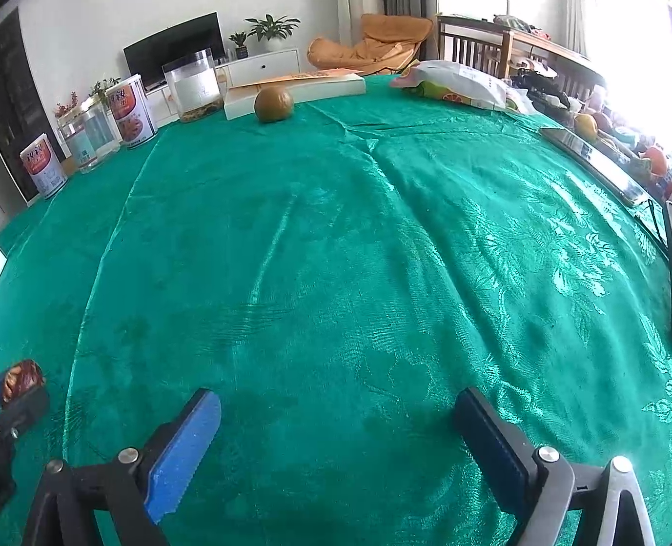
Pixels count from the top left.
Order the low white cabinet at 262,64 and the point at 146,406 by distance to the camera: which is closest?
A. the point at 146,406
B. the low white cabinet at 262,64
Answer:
A. the point at 146,406
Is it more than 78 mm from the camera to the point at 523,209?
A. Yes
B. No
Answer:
A. Yes
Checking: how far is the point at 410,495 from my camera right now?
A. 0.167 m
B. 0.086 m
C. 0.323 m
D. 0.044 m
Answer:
B. 0.086 m
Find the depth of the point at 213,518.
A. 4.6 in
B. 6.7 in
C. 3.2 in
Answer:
C. 3.2 in
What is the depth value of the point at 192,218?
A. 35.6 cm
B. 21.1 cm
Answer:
B. 21.1 cm
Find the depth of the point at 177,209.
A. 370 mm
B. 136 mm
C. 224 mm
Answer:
C. 224 mm
